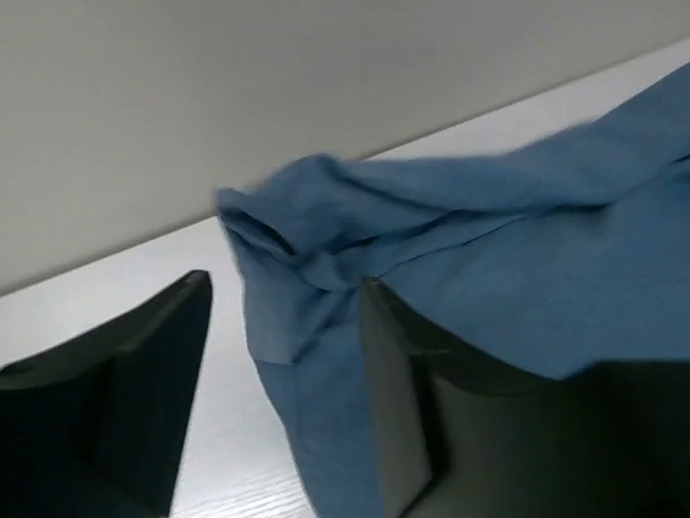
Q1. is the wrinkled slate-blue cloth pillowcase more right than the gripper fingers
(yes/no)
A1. Yes

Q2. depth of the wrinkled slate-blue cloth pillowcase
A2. The wrinkled slate-blue cloth pillowcase lies at roughly 399 millimeters from the camera.

